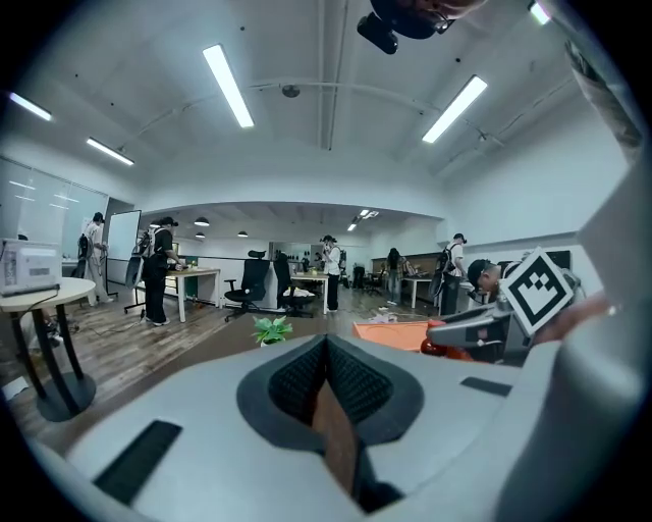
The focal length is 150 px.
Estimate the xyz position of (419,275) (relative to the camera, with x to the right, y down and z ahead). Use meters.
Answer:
(2.662, 0.439, 3.985)

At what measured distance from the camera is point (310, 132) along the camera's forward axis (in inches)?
97.97

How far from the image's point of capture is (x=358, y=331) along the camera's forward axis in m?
0.363

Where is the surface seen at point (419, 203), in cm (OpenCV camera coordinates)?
(200.5, -122.6, 289.9)

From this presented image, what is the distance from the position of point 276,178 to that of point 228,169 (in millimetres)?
1171

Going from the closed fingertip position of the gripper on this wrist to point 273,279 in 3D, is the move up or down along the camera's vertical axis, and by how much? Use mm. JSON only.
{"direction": "down", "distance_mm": 295}

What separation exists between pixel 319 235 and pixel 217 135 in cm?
386.3

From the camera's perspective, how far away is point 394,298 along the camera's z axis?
4.079 m

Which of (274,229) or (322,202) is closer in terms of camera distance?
(322,202)

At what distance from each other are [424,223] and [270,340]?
16.429ft

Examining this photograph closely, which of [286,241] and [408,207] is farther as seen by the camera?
[286,241]

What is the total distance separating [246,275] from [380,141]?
11.918 feet

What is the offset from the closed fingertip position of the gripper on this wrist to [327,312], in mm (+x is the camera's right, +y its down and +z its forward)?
(29, 1020, 2962)

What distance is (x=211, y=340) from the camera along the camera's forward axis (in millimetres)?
383

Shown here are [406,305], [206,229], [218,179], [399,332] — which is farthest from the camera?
[206,229]

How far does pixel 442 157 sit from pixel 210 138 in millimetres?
5053

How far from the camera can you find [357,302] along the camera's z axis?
159.13 inches

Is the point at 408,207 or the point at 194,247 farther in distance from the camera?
the point at 194,247

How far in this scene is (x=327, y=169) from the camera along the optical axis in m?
2.834

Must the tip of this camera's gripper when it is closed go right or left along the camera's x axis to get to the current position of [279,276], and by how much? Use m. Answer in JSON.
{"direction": "left", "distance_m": 0.732}

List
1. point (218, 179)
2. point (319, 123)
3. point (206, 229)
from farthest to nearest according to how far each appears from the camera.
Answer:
1. point (206, 229)
2. point (218, 179)
3. point (319, 123)

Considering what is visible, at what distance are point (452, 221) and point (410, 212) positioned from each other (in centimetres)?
111.6

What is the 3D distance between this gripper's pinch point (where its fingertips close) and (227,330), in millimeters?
526

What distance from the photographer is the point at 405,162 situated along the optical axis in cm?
277.5

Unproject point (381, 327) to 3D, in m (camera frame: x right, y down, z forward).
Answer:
(0.150, 0.181, 0.381)

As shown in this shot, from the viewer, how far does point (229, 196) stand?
274.0 cm

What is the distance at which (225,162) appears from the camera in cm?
271.6
